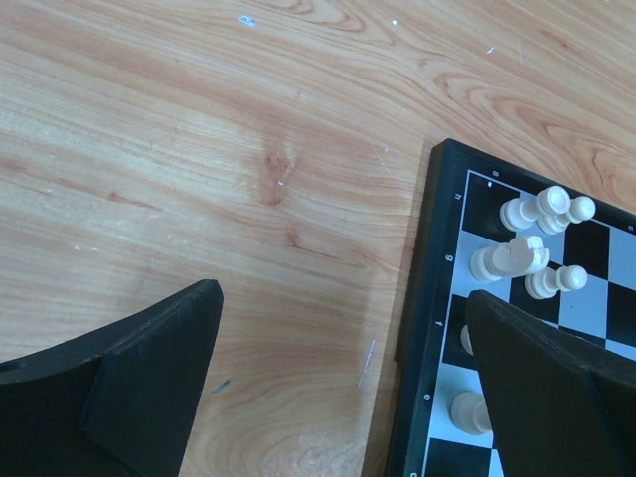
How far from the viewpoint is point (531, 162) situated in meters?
0.245

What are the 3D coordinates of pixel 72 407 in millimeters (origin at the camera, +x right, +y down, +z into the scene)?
(-40, 28, 72)

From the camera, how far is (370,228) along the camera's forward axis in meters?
0.209

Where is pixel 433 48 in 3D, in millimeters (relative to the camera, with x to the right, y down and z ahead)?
(67, -109, 242)

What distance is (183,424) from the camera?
0.397 feet

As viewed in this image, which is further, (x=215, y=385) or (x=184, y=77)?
(x=184, y=77)

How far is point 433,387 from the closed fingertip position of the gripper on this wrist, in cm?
6.9

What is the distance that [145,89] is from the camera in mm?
193

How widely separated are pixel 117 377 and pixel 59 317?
0.327 ft

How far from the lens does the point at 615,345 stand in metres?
0.213

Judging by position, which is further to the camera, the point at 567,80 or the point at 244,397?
the point at 567,80

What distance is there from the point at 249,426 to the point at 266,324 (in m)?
0.042

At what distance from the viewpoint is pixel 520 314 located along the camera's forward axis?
0.358ft

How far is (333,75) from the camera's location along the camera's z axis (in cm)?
22.0

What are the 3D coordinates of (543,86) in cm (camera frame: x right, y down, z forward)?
(14.1, -9.5, 26.0)

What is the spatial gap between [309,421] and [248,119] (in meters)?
0.138

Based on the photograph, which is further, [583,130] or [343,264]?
[583,130]

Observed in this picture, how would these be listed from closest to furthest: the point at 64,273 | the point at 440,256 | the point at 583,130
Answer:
1. the point at 64,273
2. the point at 440,256
3. the point at 583,130

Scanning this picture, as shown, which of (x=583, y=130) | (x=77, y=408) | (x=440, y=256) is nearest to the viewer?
(x=77, y=408)

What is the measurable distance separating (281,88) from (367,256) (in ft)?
0.301

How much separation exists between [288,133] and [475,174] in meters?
0.095

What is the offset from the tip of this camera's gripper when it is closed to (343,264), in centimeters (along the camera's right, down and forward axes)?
(0.3, -0.8, 5.2)

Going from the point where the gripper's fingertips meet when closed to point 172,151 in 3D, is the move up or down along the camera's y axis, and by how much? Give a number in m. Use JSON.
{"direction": "up", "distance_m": 0.058}

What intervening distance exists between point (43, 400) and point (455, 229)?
0.575ft

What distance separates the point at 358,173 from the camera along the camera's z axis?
0.698 feet

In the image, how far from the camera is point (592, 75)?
0.275m

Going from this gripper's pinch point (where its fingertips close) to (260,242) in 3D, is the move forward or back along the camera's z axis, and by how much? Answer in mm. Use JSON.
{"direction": "forward", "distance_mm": 44}
